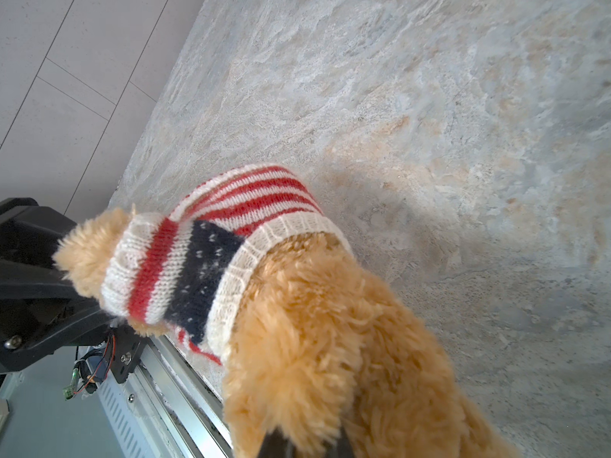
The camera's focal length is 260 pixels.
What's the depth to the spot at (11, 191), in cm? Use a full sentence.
The z-distance from the camera to the spot at (11, 191) is 49.5cm.

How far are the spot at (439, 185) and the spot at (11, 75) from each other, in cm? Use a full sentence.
The spot at (439, 185) and the spot at (11, 75) are 72.1cm apart.

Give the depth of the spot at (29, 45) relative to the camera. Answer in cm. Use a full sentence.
The z-distance from the camera to the spot at (29, 45) is 47.8cm.

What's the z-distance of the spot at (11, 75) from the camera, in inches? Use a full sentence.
The distance from the camera to the spot at (11, 75) is 18.4in.

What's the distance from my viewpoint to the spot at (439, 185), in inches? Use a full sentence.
Seen from the camera, the spot at (439, 185) lies at a depth of 8.8in.

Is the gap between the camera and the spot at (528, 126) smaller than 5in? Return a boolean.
False

